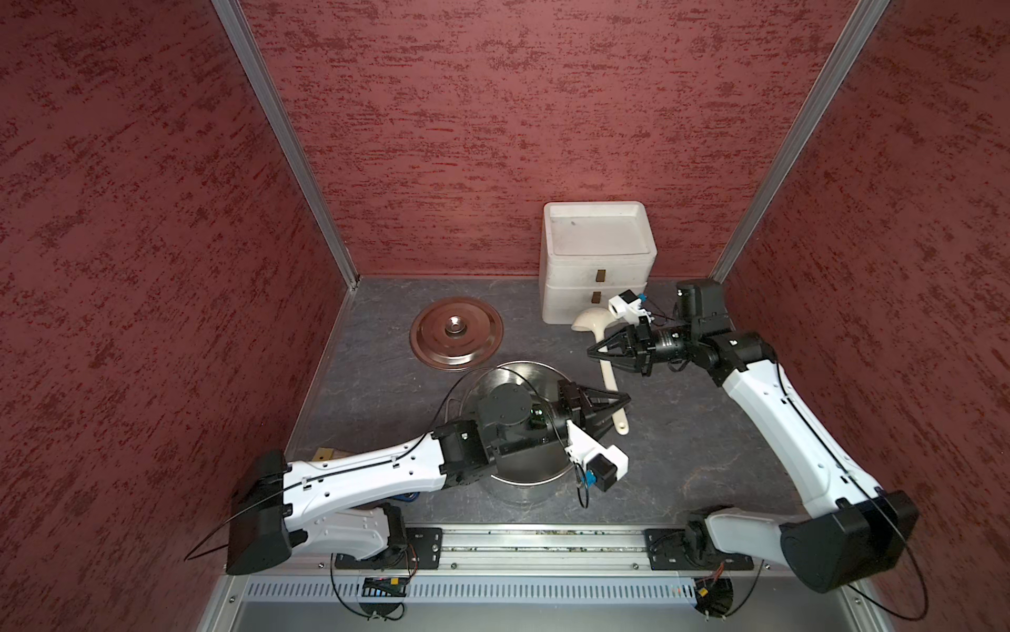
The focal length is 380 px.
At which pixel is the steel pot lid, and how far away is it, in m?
(451, 334), 1.080 m
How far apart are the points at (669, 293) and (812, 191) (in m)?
0.438
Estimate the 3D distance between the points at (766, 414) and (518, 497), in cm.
52.4
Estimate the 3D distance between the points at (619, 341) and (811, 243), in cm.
58.4
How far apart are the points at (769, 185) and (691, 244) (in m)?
0.253
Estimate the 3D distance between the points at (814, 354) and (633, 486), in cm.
50.6
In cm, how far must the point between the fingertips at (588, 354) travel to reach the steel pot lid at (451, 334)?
53.1
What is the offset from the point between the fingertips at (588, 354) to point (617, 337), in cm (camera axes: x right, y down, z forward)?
4.5, -3.0, -1.1
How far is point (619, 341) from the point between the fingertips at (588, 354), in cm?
6.0
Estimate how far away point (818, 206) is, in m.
0.860
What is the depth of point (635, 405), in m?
0.965
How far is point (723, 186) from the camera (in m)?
1.020
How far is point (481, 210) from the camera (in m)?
1.074
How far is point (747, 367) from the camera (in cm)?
50.4
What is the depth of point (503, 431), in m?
0.474
